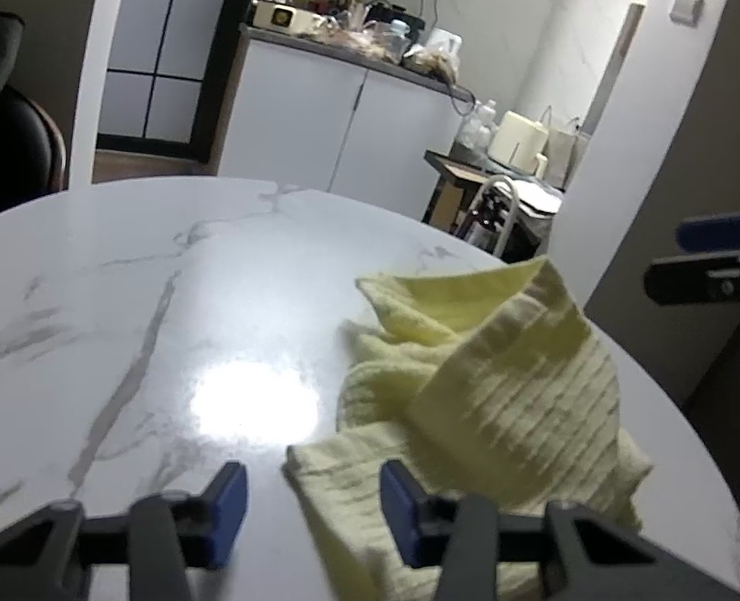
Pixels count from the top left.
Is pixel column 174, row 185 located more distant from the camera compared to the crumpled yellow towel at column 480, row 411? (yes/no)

yes

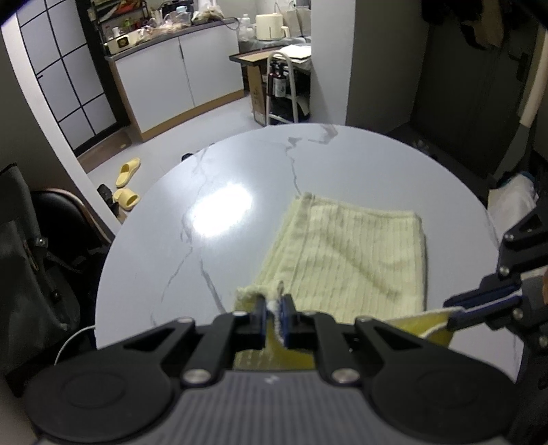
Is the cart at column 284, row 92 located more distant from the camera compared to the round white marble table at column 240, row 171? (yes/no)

yes

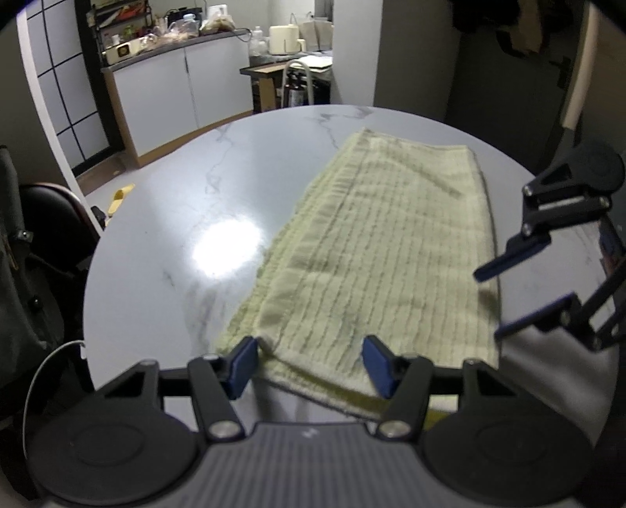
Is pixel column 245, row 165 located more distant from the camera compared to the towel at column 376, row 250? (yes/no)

yes

